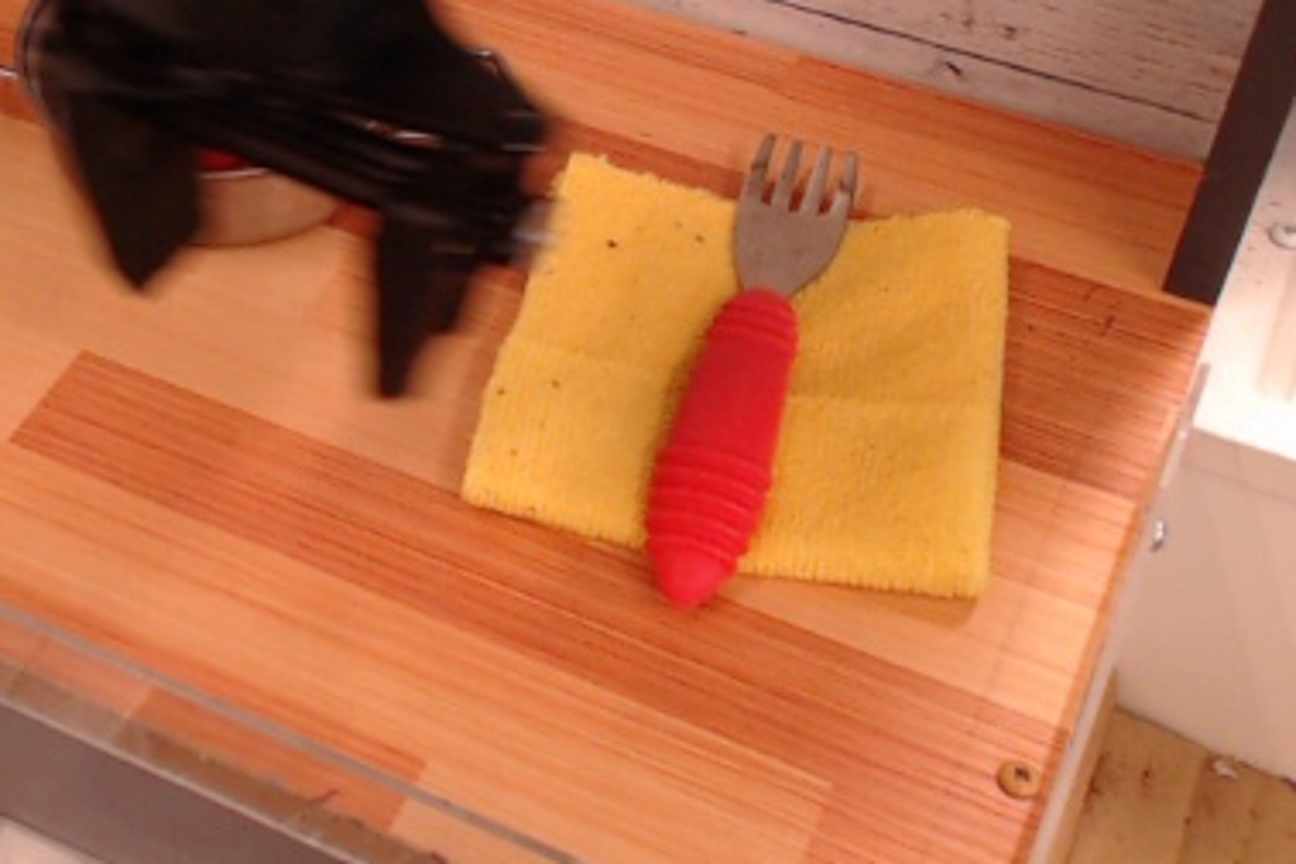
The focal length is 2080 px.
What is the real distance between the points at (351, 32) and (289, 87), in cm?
1.4
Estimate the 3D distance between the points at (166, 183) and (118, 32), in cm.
3.7
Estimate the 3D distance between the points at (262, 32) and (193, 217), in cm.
8.0
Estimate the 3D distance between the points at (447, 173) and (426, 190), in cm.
0.5
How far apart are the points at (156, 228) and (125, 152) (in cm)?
2.6
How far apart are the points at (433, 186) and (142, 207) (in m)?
0.071
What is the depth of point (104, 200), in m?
0.392
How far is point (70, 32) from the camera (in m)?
0.386
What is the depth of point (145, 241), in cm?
40.5
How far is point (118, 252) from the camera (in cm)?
40.1
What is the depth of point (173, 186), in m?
0.407
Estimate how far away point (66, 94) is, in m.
0.378
